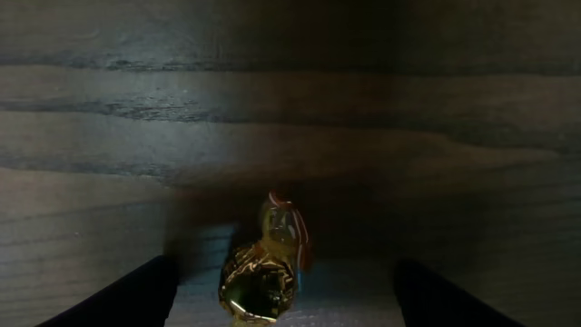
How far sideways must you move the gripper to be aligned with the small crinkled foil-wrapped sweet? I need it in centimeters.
left 0.7 cm
